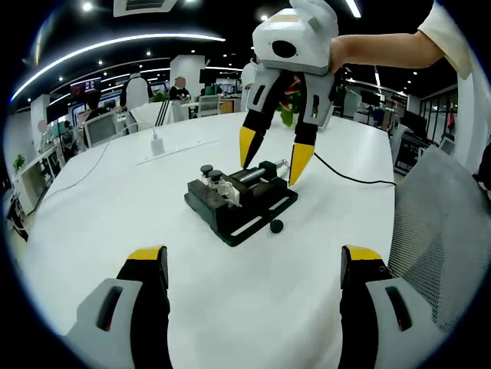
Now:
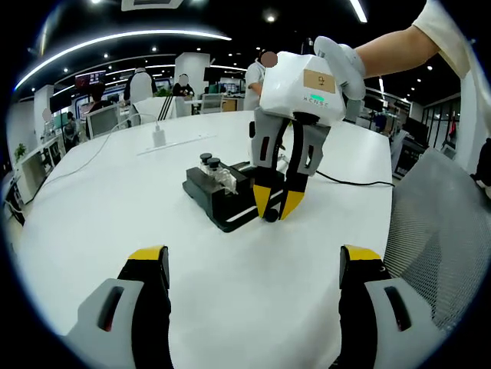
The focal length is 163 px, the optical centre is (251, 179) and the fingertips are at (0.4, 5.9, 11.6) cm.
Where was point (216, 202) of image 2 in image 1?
[220, 216]
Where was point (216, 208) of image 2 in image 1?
[221, 222]
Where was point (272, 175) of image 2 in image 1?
[274, 183]
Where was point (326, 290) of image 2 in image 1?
[328, 295]
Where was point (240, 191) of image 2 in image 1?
[243, 203]
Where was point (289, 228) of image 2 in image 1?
[292, 234]
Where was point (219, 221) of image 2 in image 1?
[224, 235]
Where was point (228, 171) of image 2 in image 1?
[230, 183]
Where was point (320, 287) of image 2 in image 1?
[321, 290]
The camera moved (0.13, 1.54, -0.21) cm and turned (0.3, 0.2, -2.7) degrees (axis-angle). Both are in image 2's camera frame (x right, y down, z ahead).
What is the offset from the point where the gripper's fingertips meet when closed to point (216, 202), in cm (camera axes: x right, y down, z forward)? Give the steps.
In image 1: (220, 216)
Lens distortion: too large to triangulate
Depth ≈ 19.5 cm
Right of the camera = (x - centre x) × depth / focal length = (216 - 251) × 19.5 / 163 = -4.2 cm
Down from the camera = (y - centre y) × depth / focal length = (202 - 179) × 19.5 / 163 = 2.8 cm
From the fingertips = (right, down, depth) - fingertips = (-4.2, 2.8, 19.5) - (0.4, 5.9, 11.6) = (-4.6, -3.1, 7.9) cm
Would the fingertips close on that exact spot? no
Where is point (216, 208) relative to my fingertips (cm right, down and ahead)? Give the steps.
In image 1: (221, 222)
Lens distortion: too large to triangulate
Depth ≈ 19.9 cm
Right of the camera ≈ -4.4 cm
Down from the camera ≈ 3.7 cm
From the fingertips = (right, down, depth) - fingertips = (-4.4, 3.7, 19.9) - (0.4, 5.9, 11.6) = (-4.8, -2.2, 8.3) cm
Would the fingertips close on that exact spot? no
